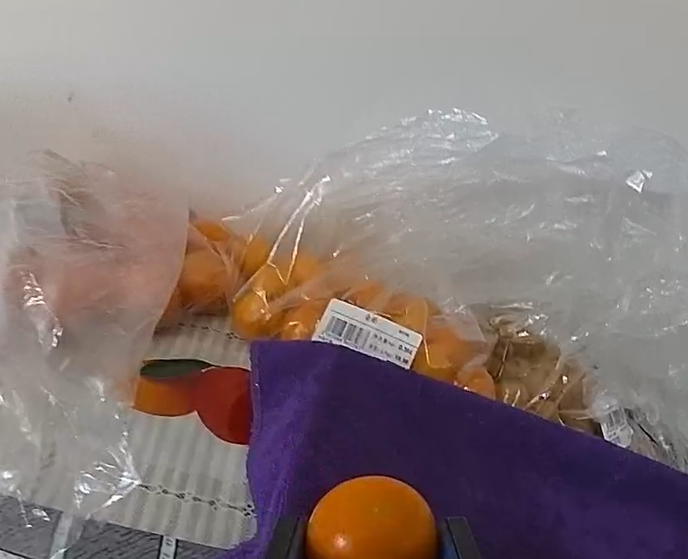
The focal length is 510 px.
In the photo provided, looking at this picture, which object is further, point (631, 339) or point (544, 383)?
point (631, 339)

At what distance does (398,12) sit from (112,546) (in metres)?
0.33

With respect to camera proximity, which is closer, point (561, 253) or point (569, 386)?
point (569, 386)

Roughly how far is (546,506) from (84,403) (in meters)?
0.24

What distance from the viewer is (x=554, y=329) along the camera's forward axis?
33.0cm

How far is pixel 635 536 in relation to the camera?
0.804ft

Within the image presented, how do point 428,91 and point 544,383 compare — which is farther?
point 428,91

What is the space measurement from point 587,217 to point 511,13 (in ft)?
0.49

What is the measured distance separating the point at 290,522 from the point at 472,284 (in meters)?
0.25

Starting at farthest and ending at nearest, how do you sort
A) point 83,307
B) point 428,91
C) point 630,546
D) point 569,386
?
point 428,91 > point 569,386 > point 630,546 > point 83,307

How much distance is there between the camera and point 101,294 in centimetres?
21.6

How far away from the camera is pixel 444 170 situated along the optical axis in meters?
0.30

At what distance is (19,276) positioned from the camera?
7.96 inches

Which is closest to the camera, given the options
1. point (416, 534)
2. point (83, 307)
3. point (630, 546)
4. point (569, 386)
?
point (416, 534)

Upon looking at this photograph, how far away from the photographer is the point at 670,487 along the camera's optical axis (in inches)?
10.16

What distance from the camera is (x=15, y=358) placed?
0.19 meters

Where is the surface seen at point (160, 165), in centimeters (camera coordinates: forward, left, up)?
(34.5, 12.9, 8.6)

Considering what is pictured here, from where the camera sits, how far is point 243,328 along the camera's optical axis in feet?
0.96

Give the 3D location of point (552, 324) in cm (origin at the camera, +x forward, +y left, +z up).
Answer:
(33.3, -14.3, -2.6)

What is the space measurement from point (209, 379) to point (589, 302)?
0.851ft

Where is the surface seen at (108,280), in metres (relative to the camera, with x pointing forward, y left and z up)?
(0.225, 0.111, 0.004)

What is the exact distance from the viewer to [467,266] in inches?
12.92

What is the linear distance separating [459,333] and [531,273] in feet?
0.24
